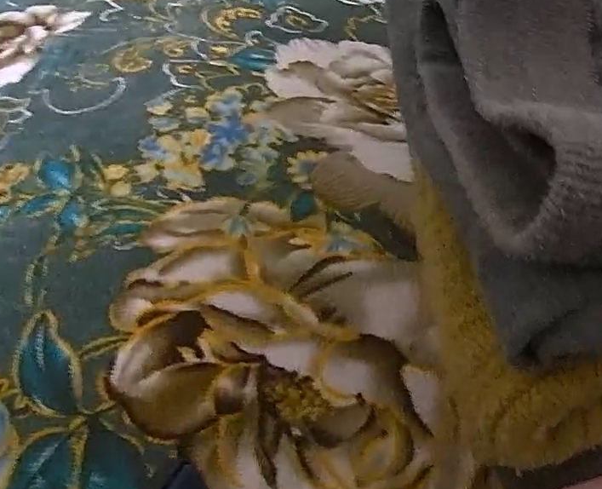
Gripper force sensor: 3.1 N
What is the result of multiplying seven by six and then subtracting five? The result is thirty-seven.
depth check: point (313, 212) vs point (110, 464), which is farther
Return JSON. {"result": "point (313, 212)"}
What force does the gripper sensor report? 3.1 N
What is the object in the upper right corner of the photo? A folded grey fabric item
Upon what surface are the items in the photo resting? The items are resting on a dark fabric with a floral pattern, which appears to be a blanket.
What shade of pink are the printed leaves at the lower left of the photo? They are teal, not pink.
